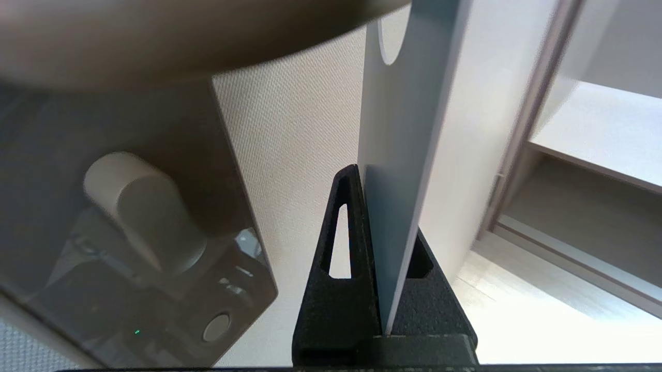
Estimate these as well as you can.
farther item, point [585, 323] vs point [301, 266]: point [585, 323]
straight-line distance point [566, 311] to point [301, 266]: 0.986 metres
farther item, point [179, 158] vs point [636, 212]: point [636, 212]
